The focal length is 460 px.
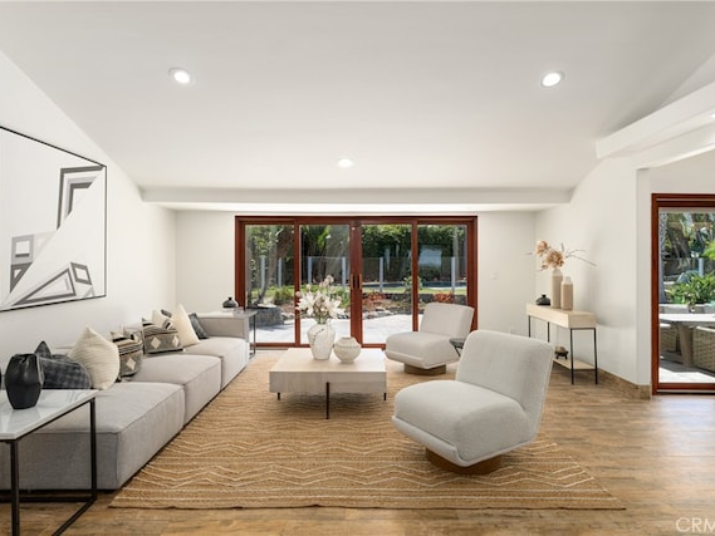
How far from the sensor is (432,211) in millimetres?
6731

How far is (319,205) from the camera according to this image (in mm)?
5983

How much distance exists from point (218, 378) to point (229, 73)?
2719 mm

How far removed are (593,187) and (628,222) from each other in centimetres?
82

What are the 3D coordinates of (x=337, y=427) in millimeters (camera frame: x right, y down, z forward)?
(-159, 1248, 3623)

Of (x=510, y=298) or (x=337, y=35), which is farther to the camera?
(x=510, y=298)

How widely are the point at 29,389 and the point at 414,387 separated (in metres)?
2.23

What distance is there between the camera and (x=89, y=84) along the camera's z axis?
365 centimetres

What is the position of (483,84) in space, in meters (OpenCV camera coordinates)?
(1.01, -1.48, 3.75)

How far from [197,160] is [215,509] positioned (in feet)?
11.9

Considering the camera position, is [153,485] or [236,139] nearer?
[153,485]

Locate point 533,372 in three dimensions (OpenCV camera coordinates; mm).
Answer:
(1090, 647, 2900)

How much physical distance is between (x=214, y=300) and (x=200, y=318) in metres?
1.26

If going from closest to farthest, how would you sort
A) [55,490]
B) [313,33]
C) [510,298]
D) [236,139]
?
1. [55,490]
2. [313,33]
3. [236,139]
4. [510,298]

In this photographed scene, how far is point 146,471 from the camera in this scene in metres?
2.84

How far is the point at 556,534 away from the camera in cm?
225

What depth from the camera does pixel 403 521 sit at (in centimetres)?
234

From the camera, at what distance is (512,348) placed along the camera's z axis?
3069 mm

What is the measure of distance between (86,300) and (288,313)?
10.2ft

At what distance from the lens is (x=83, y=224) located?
13.7 feet

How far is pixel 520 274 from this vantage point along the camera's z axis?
6.95 m

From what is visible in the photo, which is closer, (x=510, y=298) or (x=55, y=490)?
(x=55, y=490)

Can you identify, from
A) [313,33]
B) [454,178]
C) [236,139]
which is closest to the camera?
[313,33]
